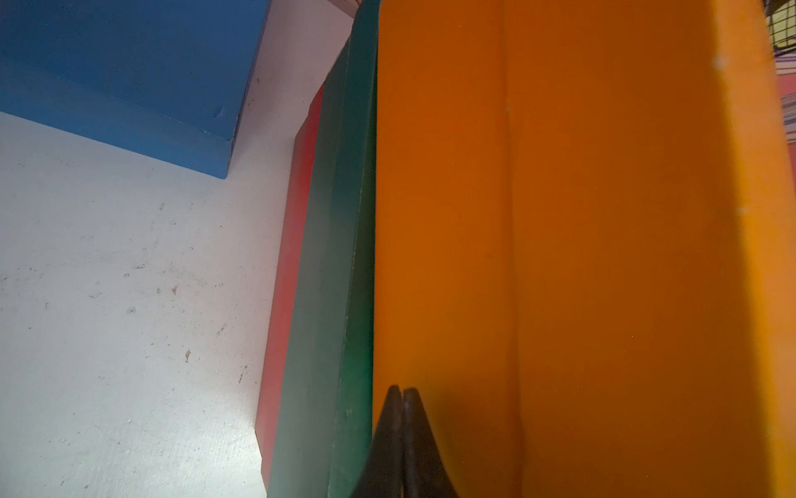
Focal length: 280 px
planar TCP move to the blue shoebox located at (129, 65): left 180 millimeters, then up 105 millimeters
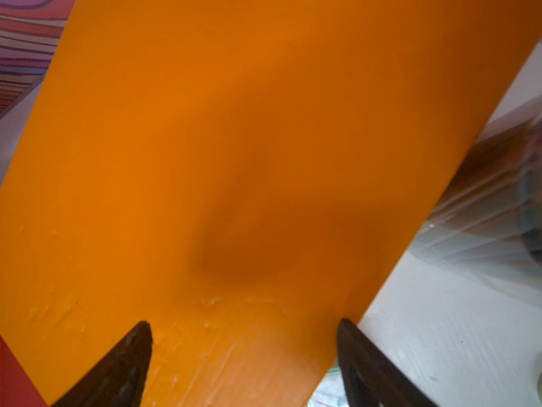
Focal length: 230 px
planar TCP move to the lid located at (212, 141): left 20 millimeters, then up 60 millimeters
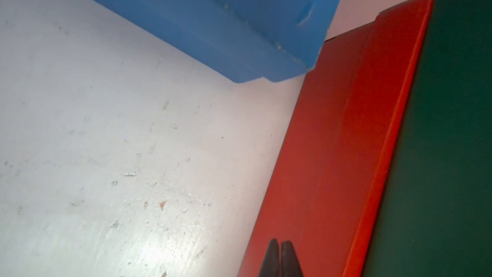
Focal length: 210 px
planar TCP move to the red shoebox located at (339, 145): right 44 millimeters, then up 15 millimeters
